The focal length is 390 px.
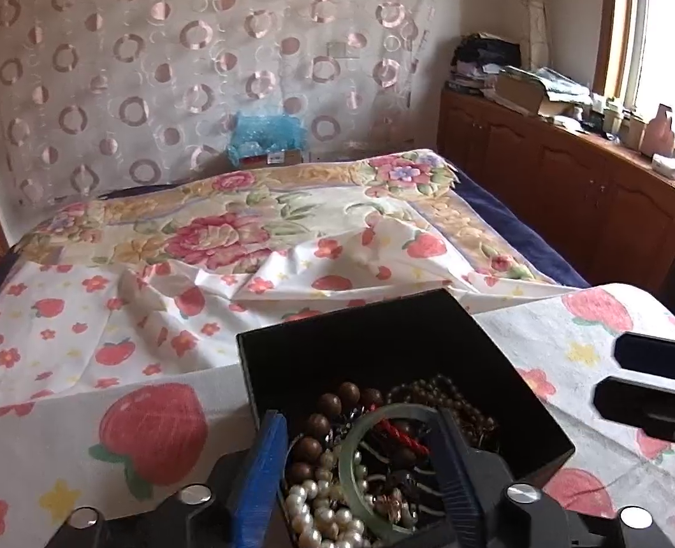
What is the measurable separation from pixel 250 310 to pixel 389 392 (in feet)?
1.711

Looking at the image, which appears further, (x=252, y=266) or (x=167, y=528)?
(x=252, y=266)

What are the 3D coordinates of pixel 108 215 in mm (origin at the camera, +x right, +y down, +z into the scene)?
(-706, -198, 1059)

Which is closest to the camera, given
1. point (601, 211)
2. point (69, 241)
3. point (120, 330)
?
point (120, 330)

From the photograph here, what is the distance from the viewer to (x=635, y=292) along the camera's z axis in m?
0.332

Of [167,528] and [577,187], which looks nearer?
[167,528]

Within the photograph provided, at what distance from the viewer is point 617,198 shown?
1.112m

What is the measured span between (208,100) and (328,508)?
192.0 cm

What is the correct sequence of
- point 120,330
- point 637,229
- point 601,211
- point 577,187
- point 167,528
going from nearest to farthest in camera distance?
point 167,528 → point 120,330 → point 637,229 → point 601,211 → point 577,187

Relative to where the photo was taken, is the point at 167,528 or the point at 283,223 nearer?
the point at 167,528

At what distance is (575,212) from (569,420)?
1391 millimetres

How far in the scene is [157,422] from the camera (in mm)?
214

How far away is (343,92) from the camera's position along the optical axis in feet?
6.090

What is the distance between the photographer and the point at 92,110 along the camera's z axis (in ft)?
4.877

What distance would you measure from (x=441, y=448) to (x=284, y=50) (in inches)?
77.80

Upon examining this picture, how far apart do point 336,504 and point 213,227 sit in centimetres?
95.6

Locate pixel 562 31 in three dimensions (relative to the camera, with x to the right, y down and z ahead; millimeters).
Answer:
(1113, -1301, 1490)

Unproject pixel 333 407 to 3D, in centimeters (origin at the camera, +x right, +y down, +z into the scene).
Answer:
(-0.2, 6.7, 19.1)

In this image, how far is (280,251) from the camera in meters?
0.865

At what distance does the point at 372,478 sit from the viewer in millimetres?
169

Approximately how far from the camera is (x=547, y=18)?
151.9 centimetres

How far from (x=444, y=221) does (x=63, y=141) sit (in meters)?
1.774

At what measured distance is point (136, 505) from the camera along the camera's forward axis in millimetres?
166
